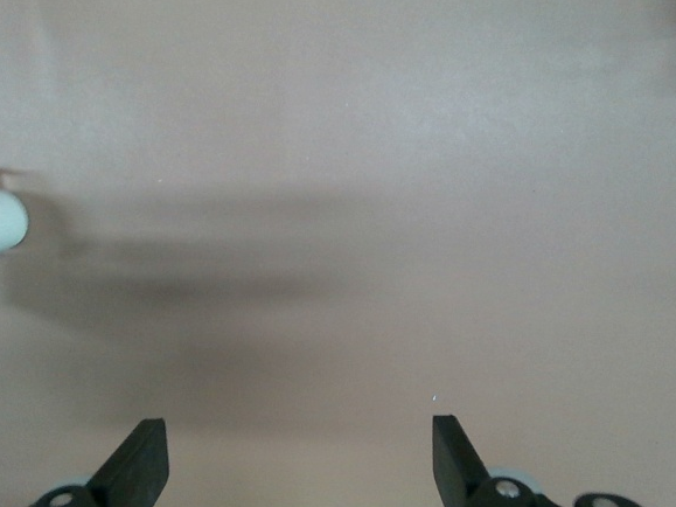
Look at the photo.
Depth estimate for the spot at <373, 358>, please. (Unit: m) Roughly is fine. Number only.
0.58
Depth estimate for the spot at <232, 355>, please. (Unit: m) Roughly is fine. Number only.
0.60
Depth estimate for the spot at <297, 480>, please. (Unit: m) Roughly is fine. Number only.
0.64
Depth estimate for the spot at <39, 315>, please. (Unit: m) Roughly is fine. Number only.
0.61
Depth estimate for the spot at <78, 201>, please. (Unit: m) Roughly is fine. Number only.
0.57
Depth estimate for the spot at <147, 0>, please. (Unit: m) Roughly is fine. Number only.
0.51
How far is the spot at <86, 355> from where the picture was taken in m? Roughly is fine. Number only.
0.62
